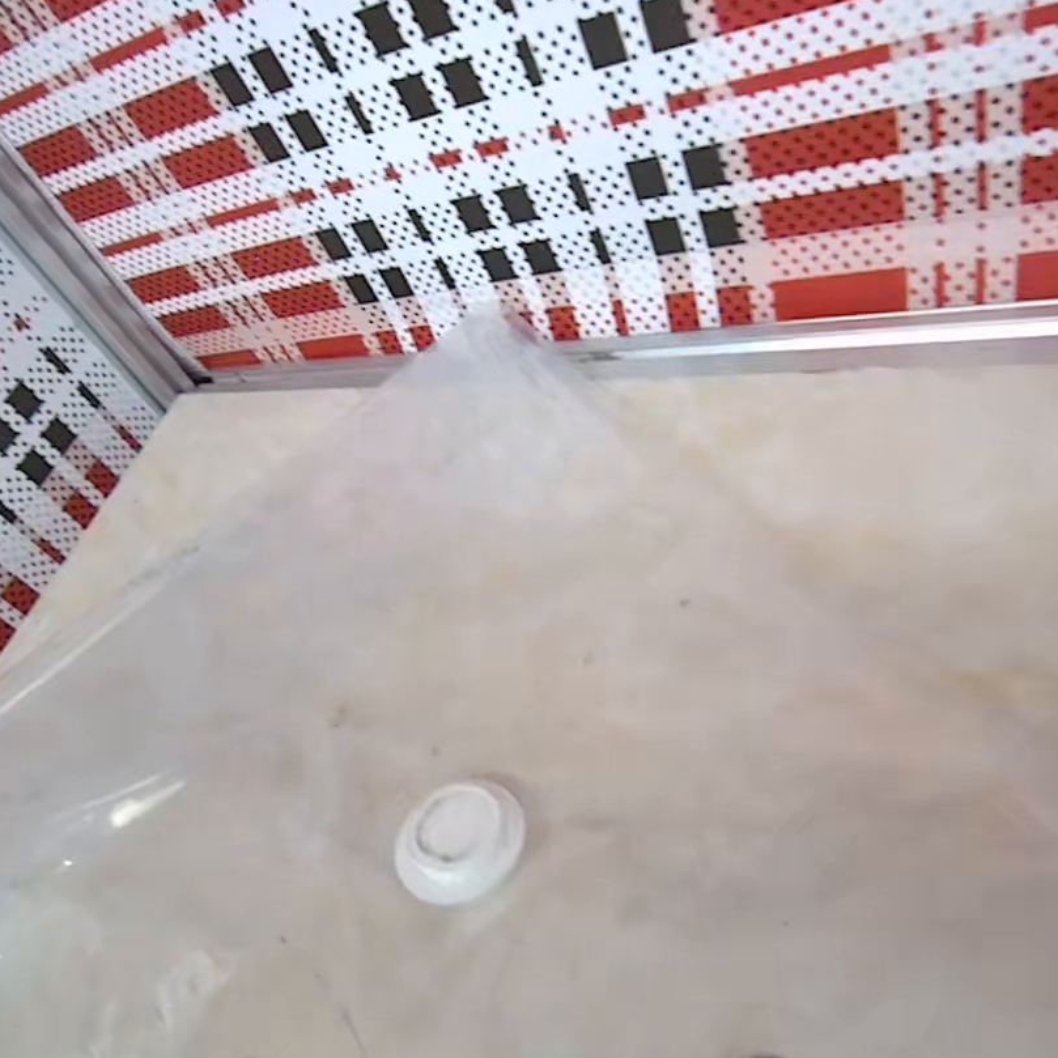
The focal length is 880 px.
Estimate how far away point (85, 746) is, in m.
0.515
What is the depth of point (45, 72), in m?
0.544
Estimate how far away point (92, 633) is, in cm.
57.5
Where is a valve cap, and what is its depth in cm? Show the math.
Location: (458, 841)
Endpoints: (414, 896), (505, 790)
Span in pixels = sqrt((505 - 414)**2 + (896 - 790)**2) = 140 px
True span ~ 5.6 cm
Depth = focal length * true span / span in pixels = 880 * 5.6 / 140 = 35.2 cm
